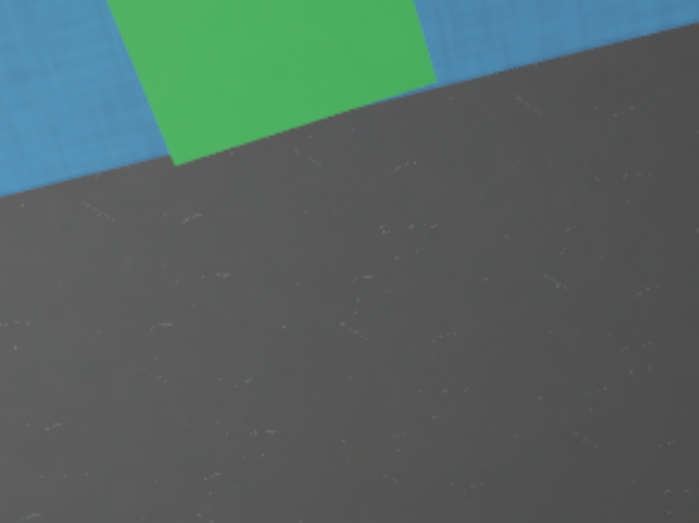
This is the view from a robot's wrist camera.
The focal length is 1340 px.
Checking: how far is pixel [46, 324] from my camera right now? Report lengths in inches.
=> Maybe 55.1 in.
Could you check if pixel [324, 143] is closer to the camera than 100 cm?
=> No
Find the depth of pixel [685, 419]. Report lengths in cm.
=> 157.3 cm.
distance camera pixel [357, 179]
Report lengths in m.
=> 1.349 m or so.
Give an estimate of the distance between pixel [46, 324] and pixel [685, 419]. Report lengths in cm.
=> Around 72.0 cm.
